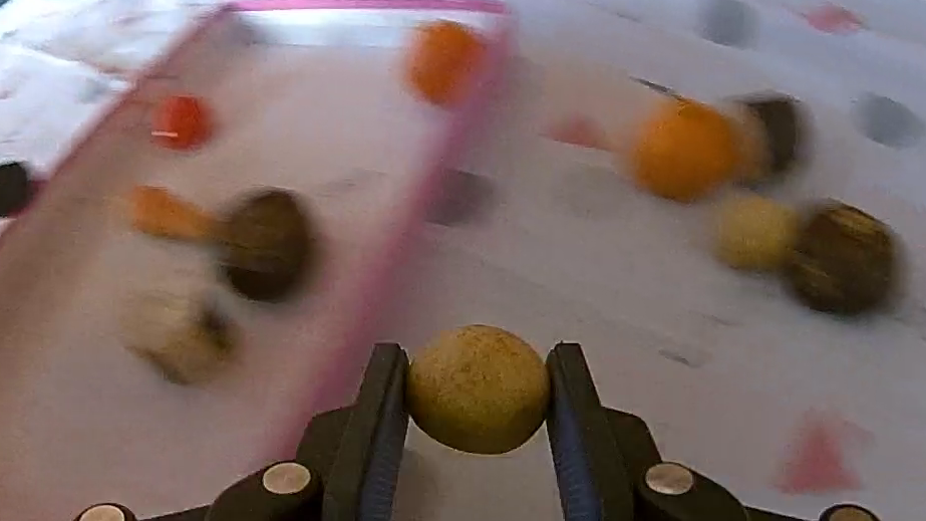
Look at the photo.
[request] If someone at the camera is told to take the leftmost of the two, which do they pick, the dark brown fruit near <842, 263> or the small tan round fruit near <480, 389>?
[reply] The small tan round fruit.
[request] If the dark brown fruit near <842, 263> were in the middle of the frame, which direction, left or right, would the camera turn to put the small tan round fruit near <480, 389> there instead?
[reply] Left.
